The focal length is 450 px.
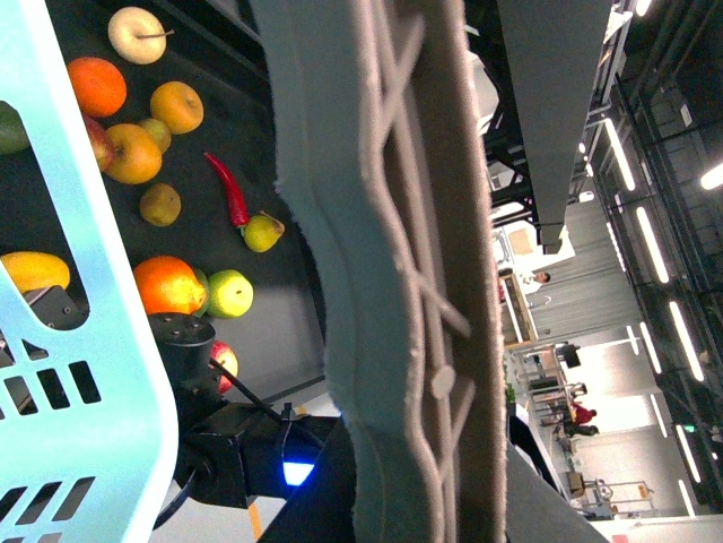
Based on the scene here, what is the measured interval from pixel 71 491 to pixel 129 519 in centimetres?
4.2

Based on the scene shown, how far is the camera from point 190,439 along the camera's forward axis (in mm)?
337

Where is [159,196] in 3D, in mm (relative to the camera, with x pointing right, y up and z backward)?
(-287, 114, -641)

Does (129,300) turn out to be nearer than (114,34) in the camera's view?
Yes

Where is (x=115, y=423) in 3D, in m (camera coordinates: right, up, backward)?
(-0.121, -0.073, -0.221)

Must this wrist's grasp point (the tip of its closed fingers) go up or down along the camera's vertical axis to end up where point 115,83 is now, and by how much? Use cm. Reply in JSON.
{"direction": "up", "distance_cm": 27.5}

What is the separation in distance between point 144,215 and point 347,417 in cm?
66.6

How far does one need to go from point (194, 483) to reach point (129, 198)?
448 mm

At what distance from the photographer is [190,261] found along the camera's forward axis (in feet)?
2.336

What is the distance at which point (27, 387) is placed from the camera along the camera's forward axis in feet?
0.753

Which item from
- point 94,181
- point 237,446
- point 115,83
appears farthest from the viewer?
point 115,83

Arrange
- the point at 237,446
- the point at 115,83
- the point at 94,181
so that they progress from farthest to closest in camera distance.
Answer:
the point at 115,83 > the point at 237,446 > the point at 94,181

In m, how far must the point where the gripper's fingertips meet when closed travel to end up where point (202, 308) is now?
0.582

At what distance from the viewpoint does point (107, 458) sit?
8.56 inches

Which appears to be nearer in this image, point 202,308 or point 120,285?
point 120,285

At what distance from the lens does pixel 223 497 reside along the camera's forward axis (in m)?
0.340

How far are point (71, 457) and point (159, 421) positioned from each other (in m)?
0.052

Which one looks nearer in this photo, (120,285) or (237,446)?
(120,285)

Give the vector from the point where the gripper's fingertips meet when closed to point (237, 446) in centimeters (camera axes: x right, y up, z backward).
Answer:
(-9.8, -10.3, -22.5)

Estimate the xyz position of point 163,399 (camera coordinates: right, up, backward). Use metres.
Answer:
(-0.097, -0.061, -0.219)

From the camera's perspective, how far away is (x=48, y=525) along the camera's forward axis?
0.638ft

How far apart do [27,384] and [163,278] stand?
1.211 feet

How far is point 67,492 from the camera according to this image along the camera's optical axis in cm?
20.7

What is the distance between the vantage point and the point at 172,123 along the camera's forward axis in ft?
2.325

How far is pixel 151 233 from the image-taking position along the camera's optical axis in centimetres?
65.8
